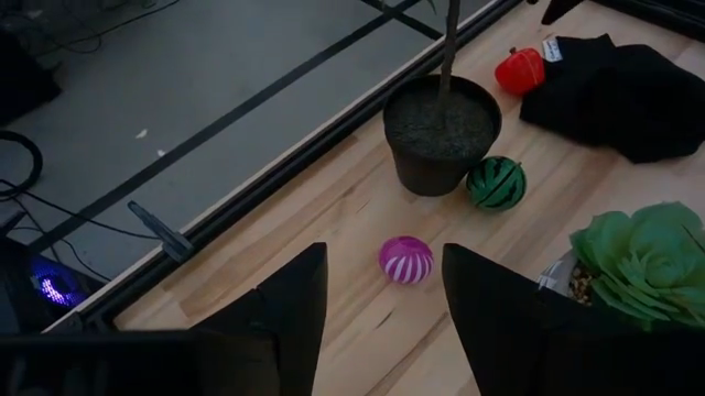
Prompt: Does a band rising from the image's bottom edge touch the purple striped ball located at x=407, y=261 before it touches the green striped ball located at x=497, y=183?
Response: yes

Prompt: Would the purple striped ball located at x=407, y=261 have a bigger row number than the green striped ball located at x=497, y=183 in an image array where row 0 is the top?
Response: yes

